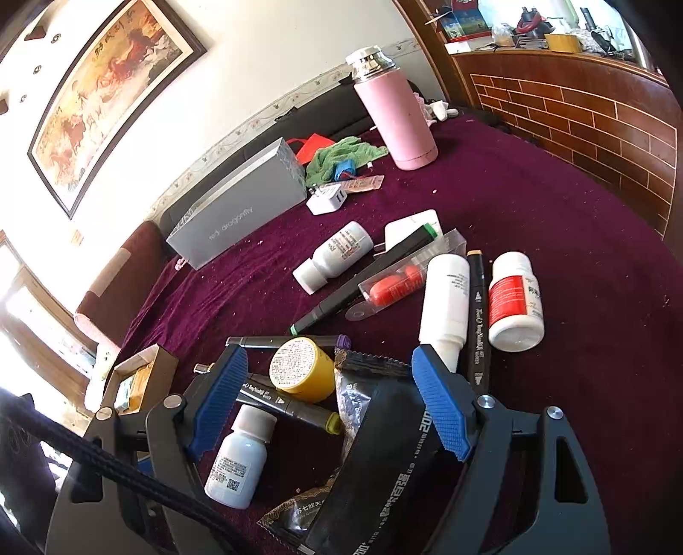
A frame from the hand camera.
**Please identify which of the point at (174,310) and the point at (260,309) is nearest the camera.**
the point at (260,309)

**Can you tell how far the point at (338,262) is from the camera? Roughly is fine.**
24 cm

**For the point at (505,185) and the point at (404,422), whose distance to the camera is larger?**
the point at (505,185)

